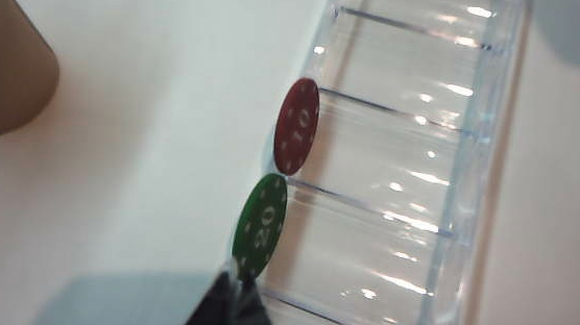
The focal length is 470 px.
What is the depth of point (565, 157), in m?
0.19
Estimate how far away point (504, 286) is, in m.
0.17
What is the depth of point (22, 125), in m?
0.21
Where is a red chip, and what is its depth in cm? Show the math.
Position in the image: (297, 117)
Edge pixels: (285, 171), (308, 79)
Size in pixels = √((308 - 285)² + (171 - 79)²) = 95 px
Physical size ≈ 3.6 cm
Depth = focal length × physical size / size in pixels = 470 × 3.6 / 95 = 17.8 cm
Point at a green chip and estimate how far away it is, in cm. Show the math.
Position in the image: (263, 215)
Edge pixels: (246, 272), (274, 174)
Size in pixels = √((274 - 246)² + (272 - 174)²) = 102 px
Physical size ≈ 3.4 cm
Depth = focal length × physical size / size in pixels = 470 × 3.4 / 102 = 15.7 cm
